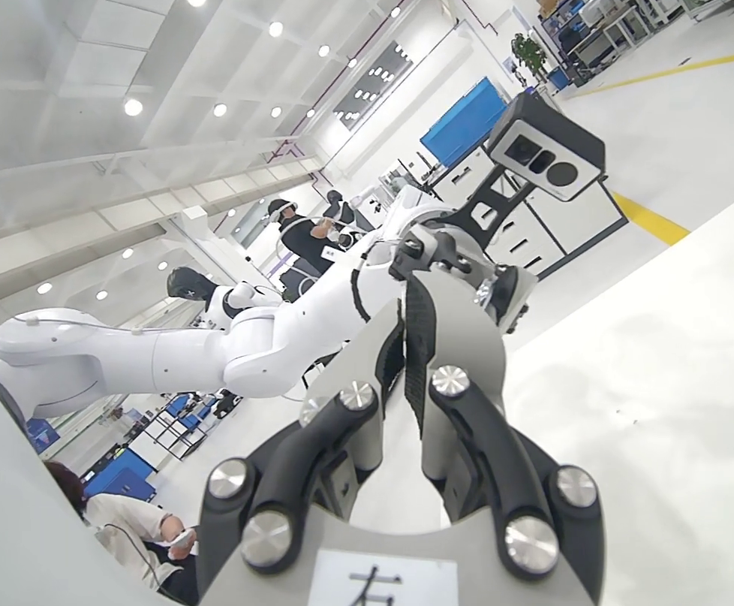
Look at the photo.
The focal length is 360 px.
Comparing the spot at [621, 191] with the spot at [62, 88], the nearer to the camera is the spot at [621, 191].
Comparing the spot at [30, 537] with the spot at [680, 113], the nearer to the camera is the spot at [30, 537].
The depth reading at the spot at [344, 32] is 5.88 m.
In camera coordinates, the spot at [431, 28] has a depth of 5.93 m.
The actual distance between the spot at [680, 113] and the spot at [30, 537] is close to 3.78 m.
